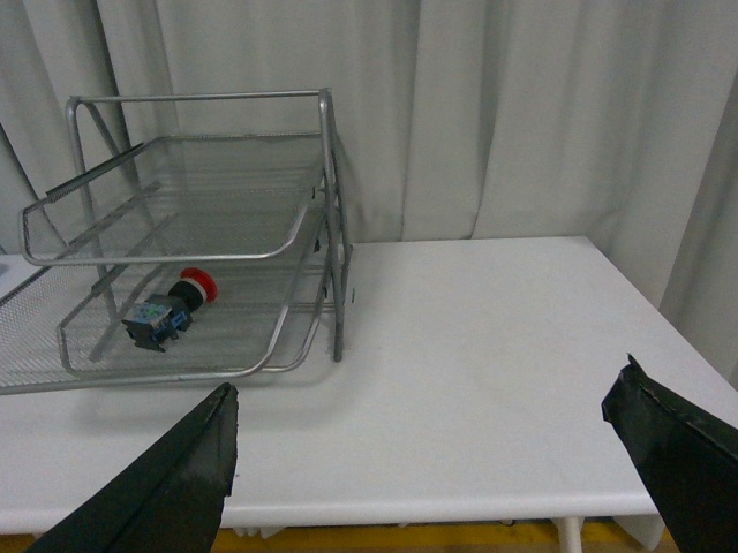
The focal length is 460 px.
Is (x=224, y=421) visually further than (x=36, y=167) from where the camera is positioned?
No

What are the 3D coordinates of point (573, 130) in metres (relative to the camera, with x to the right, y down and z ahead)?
(0.287, -0.213, 0.641)

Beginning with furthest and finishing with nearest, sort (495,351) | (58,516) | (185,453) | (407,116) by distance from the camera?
(407,116) > (495,351) > (58,516) > (185,453)

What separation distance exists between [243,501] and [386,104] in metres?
0.518

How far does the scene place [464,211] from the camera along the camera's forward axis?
0.728 m

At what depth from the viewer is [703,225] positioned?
69.3 centimetres

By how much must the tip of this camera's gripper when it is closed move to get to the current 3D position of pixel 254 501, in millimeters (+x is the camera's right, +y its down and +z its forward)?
(-101, 155, 269)

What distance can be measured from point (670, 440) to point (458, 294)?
1.789ft

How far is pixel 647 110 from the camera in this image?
0.627 meters

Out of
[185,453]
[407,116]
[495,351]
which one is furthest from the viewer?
[407,116]

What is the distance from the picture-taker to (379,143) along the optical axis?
0.669 m

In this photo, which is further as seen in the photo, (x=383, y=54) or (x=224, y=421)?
(x=383, y=54)

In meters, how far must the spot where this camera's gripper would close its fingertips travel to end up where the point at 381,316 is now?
0.487

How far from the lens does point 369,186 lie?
707 millimetres

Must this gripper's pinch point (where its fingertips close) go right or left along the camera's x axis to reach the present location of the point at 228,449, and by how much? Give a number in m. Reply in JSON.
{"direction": "left", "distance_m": 0.036}

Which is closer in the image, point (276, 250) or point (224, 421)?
point (224, 421)

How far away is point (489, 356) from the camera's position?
0.512m

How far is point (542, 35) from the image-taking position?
1.901 ft

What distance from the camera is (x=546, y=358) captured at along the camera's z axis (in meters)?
0.507

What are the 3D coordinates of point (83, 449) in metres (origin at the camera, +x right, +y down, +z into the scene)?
(-0.266, 0.156, 0.423)

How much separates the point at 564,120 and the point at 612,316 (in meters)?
0.279

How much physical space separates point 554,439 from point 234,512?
0.280 meters

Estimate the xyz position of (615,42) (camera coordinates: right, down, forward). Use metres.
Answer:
(0.314, -0.308, 0.581)

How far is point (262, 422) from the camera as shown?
44.2 centimetres

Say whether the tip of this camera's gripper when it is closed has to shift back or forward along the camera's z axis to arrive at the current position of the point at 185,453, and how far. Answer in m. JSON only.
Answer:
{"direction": "back", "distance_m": 0.024}

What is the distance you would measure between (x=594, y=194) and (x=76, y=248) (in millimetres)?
694
